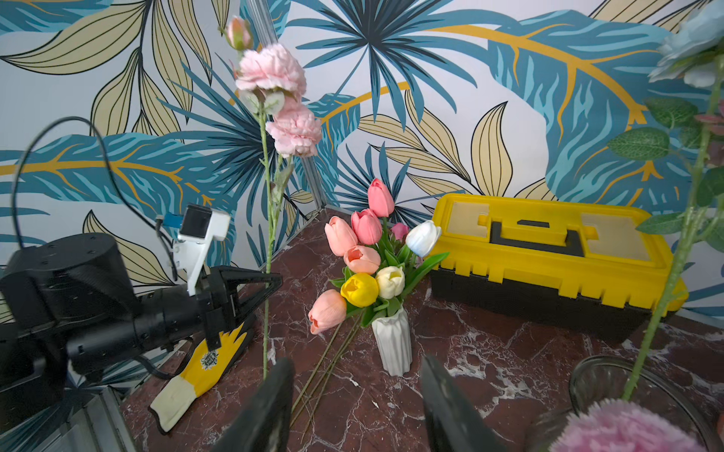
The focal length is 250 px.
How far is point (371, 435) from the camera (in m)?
0.429
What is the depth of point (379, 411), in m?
0.450
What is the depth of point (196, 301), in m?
0.287
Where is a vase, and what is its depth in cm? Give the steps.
Pixel: (390, 328)
Endpoints: (378, 348), (409, 339)
Span in the image = sqrt((409 - 378)^2 + (348 - 339)^2) = 32 px
Physical span: about 5.5 cm
Distance = focal length * physical span / span in the image = 250 * 5.5 / 32 = 43.0 cm
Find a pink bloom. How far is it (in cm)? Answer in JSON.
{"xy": [619, 427], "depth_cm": 12.7}
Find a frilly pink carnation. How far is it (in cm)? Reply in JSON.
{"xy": [270, 69], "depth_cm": 24.7}
